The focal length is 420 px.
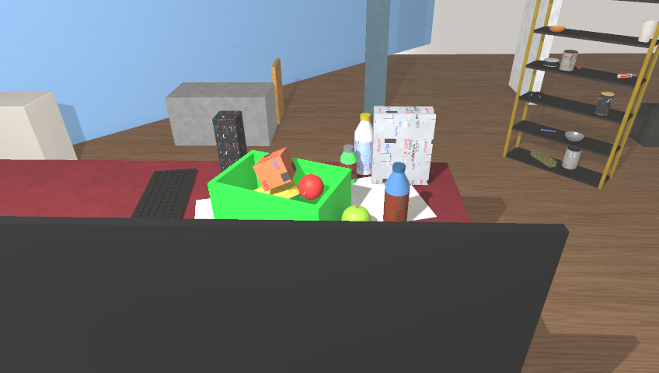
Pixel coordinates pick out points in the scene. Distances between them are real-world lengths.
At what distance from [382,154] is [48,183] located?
102.0 cm

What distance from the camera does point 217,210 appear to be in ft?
3.461

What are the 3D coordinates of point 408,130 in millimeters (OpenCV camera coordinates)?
(216, -152, 1143)

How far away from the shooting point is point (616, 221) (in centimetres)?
222.8

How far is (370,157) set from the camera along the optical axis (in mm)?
1262

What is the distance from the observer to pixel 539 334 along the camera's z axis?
1615 millimetres

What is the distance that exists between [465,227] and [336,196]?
0.424 metres

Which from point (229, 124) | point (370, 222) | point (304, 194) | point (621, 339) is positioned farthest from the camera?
point (621, 339)

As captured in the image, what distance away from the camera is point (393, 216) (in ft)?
3.358

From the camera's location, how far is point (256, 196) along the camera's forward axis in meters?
0.974

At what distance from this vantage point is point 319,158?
2915 mm

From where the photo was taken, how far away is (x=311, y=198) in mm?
1025

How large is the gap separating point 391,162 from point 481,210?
1.339m

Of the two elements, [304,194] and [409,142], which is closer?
[304,194]

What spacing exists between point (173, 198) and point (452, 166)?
2.057m

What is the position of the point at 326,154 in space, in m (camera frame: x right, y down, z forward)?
(-0.019, -0.230, 2.976)

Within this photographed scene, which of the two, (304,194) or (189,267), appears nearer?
(189,267)

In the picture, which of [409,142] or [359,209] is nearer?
[359,209]

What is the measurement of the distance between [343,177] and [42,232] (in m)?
0.623

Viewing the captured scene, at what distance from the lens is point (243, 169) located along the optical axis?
1133mm

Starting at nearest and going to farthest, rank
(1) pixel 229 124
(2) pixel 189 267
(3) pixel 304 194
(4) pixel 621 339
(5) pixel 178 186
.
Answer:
(2) pixel 189 267
(3) pixel 304 194
(1) pixel 229 124
(5) pixel 178 186
(4) pixel 621 339

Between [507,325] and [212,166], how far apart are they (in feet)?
3.222

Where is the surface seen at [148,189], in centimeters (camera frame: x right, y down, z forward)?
(-52.1, 0.8, 120.6)
